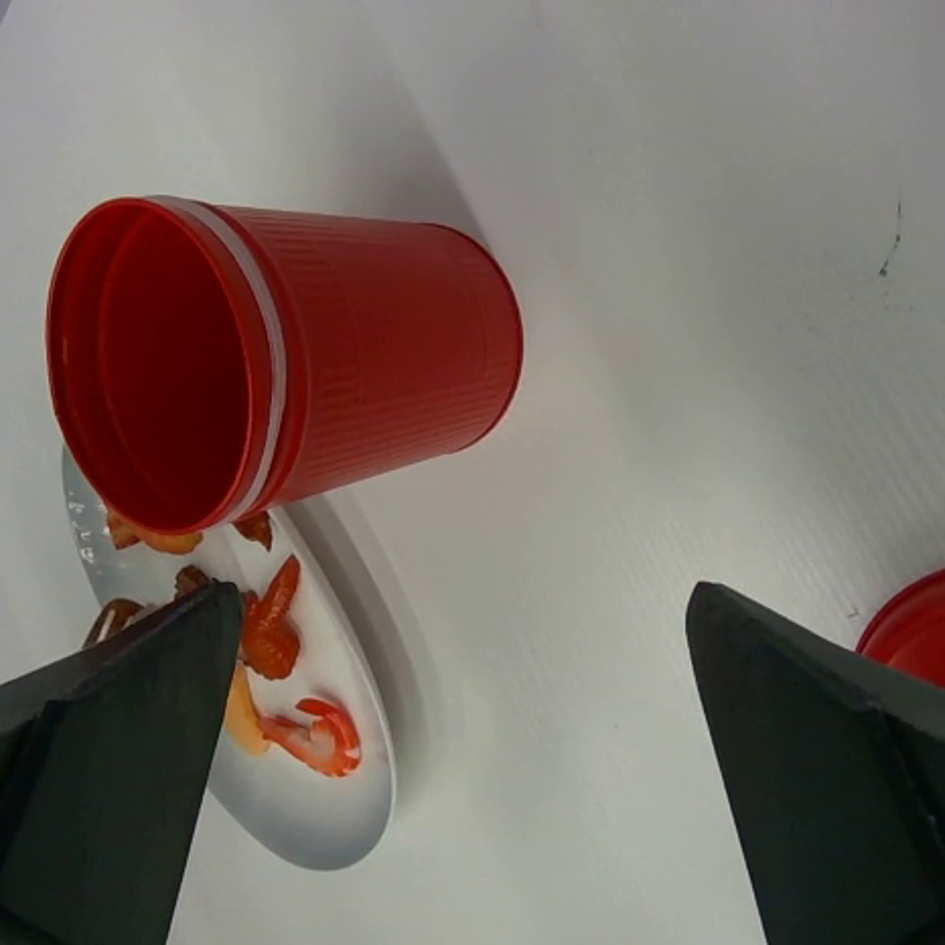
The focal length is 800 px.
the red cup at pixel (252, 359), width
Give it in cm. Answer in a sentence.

The true width of the red cup at pixel (252, 359) is 9.0 centimeters.

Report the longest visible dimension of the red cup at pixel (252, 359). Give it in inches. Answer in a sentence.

Along its longest axis, the red cup at pixel (252, 359) measures 7.0 inches.

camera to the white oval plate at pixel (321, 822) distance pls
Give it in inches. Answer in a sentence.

From where the picture was taken, the white oval plate at pixel (321, 822) is about 18.1 inches away.

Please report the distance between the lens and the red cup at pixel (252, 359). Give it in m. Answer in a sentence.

Seen from the camera, the red cup at pixel (252, 359) lies at a depth of 0.216 meters.

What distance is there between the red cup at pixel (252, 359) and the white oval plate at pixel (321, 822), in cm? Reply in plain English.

Straight-line distance, the red cup at pixel (252, 359) to the white oval plate at pixel (321, 822): 33.4 centimeters.

